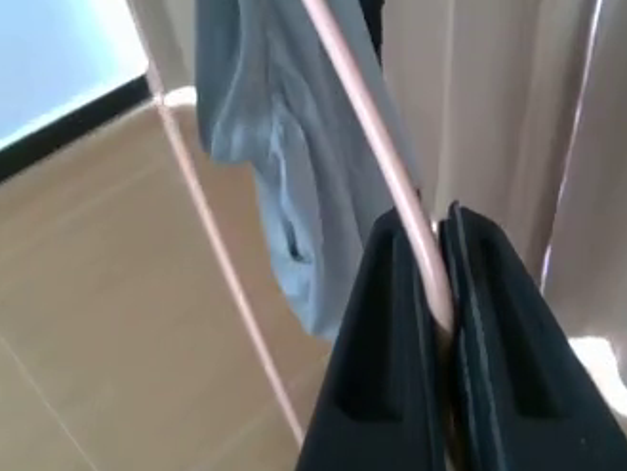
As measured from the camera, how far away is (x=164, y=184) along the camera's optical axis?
64.68 inches

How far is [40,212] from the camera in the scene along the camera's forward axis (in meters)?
1.669

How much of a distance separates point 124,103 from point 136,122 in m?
0.150

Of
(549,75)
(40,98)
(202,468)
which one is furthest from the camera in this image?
(40,98)

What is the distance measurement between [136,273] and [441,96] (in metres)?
0.834

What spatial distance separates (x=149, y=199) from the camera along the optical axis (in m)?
1.619

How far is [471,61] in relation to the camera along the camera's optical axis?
88.5 cm

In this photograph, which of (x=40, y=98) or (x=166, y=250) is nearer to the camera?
(x=166, y=250)

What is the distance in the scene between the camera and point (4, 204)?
67.43 inches

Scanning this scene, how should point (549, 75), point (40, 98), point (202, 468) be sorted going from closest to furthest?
point (549, 75), point (202, 468), point (40, 98)

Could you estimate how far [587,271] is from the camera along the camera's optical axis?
3.281 ft

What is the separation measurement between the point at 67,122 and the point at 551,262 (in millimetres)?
1462

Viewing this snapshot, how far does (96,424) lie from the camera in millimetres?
1259

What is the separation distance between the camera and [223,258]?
145.1 centimetres

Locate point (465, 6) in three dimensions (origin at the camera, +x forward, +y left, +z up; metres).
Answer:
(0.829, -0.208, 0.310)

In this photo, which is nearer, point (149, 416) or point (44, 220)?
point (149, 416)

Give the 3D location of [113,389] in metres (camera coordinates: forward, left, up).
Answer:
(1.298, 0.398, -0.313)

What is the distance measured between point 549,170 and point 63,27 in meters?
1.472

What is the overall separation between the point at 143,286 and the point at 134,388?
0.812 ft

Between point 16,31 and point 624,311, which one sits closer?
point 624,311

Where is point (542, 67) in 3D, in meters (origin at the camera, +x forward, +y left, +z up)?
(0.798, -0.305, 0.223)

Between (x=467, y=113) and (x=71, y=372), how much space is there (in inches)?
37.98

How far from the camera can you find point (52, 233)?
161.0 cm
